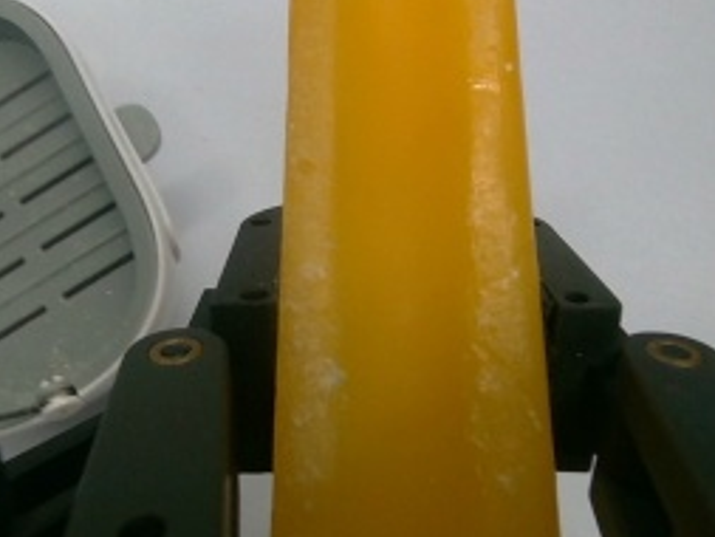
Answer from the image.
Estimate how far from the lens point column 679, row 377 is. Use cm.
7.2 centimetres

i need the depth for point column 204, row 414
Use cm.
6.6 centimetres

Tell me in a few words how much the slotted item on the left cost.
Can't tell from the photo.

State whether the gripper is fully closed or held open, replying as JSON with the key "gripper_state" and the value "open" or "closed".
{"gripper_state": "open"}

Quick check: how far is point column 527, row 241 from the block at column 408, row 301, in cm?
1.7 centimetres

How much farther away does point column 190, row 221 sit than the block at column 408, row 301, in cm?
14.7 centimetres

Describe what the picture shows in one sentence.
A yellow-orange object with whitish scuffs sits between the dark jaws of a gripper, with a grey slotted tray to the left on a pale surface.

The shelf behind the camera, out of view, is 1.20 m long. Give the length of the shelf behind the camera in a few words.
1.20 m

